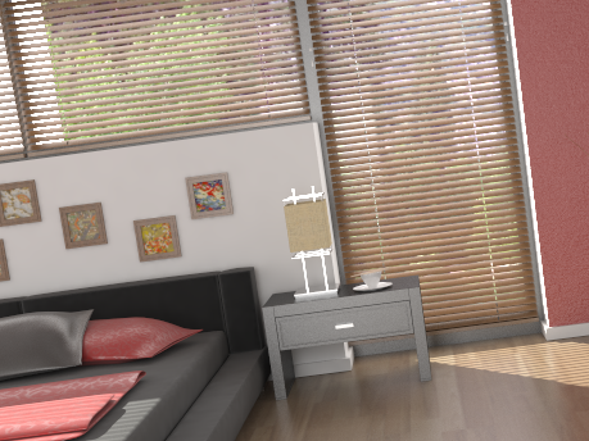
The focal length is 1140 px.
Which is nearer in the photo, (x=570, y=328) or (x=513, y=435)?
(x=513, y=435)

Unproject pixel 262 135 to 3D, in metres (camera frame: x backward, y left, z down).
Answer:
(-5.42, 0.15, -0.40)

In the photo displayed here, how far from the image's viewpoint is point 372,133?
5.63 metres

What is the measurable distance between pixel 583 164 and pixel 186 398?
2277mm

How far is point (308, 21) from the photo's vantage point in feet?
18.6

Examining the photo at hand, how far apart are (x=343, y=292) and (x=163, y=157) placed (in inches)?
43.2

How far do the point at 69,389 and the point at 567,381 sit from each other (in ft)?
6.48

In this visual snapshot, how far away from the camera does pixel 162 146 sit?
17.9 ft

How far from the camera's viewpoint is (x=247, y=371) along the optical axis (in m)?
4.88

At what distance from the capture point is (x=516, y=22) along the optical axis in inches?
211

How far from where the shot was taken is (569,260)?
17.8ft

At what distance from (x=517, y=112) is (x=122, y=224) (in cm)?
200

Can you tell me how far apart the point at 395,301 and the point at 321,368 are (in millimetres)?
674

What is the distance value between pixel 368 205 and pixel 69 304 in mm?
1504

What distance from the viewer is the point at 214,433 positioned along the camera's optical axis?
12.9 feet

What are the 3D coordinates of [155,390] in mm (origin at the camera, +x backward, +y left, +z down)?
(-4156, 496, 614)

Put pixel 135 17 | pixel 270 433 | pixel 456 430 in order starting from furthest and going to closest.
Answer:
1. pixel 135 17
2. pixel 270 433
3. pixel 456 430

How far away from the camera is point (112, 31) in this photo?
5.79 meters

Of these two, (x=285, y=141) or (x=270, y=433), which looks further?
(x=285, y=141)

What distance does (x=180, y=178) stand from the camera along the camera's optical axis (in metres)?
5.48

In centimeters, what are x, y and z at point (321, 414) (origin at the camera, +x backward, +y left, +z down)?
(-468, -11, 80)

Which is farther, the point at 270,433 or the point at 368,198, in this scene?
the point at 368,198

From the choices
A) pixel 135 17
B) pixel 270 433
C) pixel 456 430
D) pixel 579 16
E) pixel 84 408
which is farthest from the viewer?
pixel 135 17
